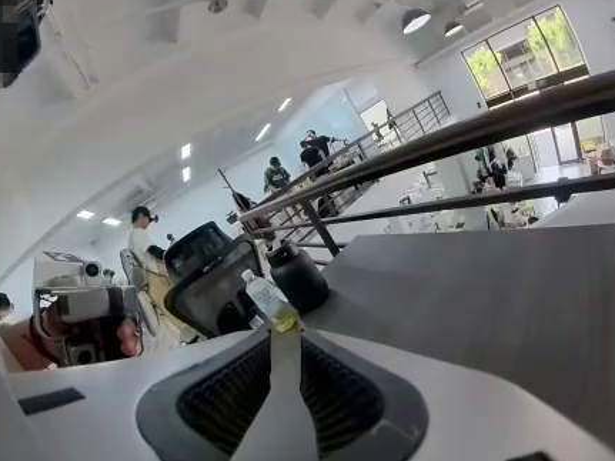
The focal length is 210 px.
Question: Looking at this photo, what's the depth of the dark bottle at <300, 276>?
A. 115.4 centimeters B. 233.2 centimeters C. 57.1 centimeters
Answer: C

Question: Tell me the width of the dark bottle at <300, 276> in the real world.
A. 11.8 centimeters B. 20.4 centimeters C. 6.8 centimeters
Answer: A

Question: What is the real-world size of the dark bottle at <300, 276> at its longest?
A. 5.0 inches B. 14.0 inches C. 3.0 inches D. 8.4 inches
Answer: D

